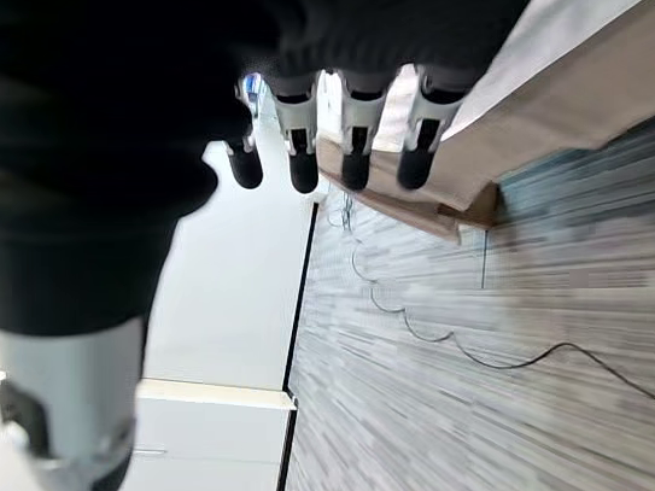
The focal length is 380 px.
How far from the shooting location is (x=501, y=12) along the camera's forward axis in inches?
3.05

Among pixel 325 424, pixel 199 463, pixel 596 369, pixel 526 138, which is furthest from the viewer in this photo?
pixel 199 463

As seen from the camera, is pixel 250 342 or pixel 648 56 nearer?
pixel 648 56

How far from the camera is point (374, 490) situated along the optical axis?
1.302 metres

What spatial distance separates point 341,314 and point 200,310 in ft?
3.117

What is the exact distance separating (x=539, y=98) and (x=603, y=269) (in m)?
0.432

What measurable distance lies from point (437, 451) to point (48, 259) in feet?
3.901

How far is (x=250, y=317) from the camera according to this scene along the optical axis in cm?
234.0

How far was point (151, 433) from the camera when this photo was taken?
76.10 inches

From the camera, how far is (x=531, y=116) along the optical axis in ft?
1.553

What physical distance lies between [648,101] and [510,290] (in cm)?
55.8

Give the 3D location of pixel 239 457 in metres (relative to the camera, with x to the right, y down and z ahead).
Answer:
(-0.484, 1.164, 2.051)

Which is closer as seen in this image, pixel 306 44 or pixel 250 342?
pixel 306 44

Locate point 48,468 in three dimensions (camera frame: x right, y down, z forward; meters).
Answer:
(-0.067, 0.053, 0.086)

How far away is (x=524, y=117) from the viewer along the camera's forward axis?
47.6 centimetres

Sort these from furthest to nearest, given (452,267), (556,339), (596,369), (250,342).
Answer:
(250,342)
(452,267)
(556,339)
(596,369)

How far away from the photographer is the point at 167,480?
76.43 inches

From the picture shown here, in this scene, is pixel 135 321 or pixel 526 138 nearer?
pixel 135 321

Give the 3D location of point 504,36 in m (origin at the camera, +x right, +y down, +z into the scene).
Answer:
(0.038, -0.045, 0.085)

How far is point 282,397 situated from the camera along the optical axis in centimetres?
227.6

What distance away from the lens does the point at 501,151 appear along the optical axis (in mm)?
572

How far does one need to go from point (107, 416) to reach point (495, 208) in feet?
3.347

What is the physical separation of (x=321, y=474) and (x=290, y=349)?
80.0 cm
